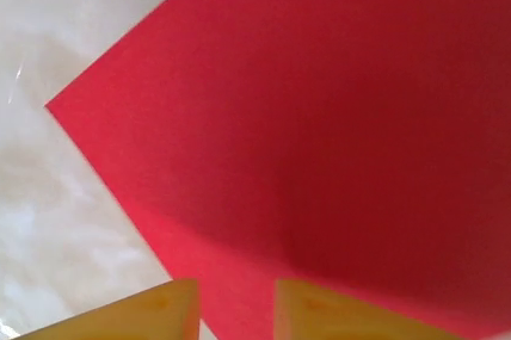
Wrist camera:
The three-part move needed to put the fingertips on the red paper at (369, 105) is 2.4 cm to the right, 3.7 cm up and 1.1 cm forward.
